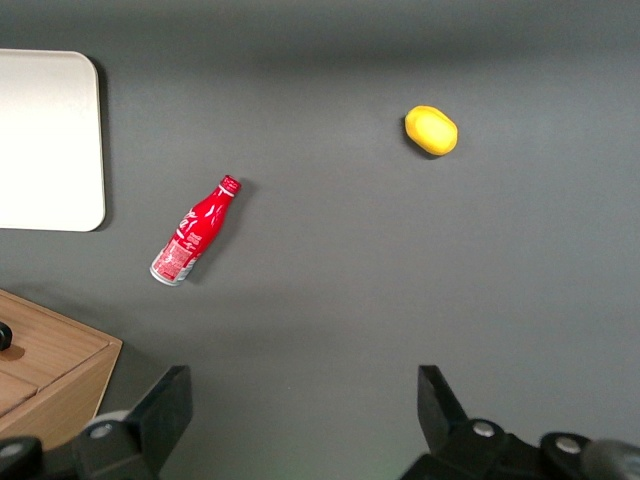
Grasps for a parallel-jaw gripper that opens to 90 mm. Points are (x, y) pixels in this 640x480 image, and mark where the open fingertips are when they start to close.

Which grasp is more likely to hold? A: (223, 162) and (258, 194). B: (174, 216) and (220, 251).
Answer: B

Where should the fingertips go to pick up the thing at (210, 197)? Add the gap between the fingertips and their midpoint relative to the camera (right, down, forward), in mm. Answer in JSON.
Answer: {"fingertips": [[182, 214], [219, 243]], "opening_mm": 70, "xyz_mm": [-188, -17, 588]}

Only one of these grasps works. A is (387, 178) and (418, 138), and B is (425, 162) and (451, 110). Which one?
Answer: B

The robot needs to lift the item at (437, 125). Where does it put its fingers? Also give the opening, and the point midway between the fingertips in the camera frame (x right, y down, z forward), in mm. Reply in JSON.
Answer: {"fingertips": [[413, 152], [444, 111]], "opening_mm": 72, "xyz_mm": [152, -158, 559]}

